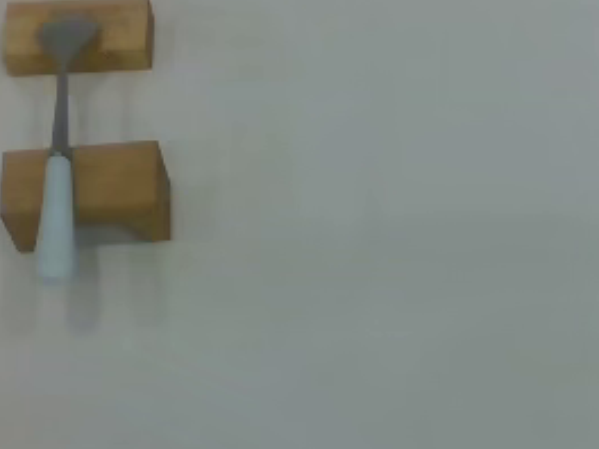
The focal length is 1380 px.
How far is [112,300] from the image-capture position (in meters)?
0.565

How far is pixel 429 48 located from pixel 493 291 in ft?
0.421

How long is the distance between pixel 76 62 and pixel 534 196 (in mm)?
209

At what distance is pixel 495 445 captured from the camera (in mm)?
520

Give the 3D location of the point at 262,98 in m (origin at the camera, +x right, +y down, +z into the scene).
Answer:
(-0.016, -0.055, 0.615)

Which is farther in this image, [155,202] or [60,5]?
[60,5]

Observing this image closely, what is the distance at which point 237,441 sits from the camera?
527 mm

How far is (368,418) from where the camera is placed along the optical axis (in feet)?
1.736

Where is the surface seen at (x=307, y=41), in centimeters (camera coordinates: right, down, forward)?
(0.4, -8.2, 63.2)

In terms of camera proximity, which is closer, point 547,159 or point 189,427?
point 189,427

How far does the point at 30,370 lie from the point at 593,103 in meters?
0.265

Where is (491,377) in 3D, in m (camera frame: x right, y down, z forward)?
(0.075, 0.060, 0.536)

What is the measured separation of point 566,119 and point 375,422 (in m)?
0.167

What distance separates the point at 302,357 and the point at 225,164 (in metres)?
0.100

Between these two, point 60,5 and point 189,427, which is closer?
point 189,427

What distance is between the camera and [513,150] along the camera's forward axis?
59.3cm

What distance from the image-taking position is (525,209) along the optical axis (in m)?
0.577

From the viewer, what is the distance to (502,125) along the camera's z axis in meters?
0.601

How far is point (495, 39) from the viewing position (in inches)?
24.68

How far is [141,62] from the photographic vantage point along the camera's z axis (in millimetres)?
625

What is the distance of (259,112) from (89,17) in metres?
0.088
